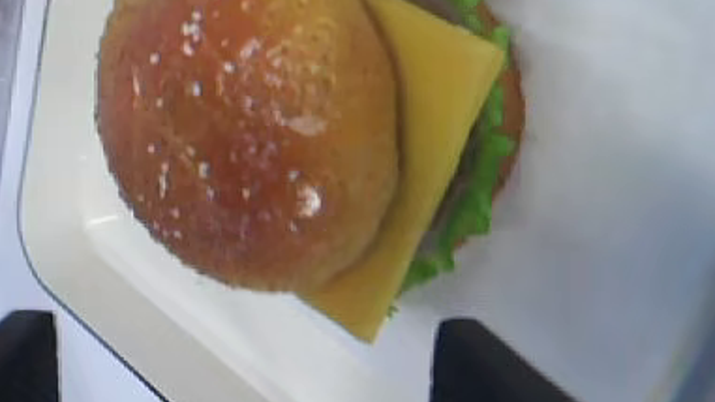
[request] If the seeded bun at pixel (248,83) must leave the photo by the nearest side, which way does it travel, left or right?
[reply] left
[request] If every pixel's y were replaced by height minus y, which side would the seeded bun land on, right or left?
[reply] left
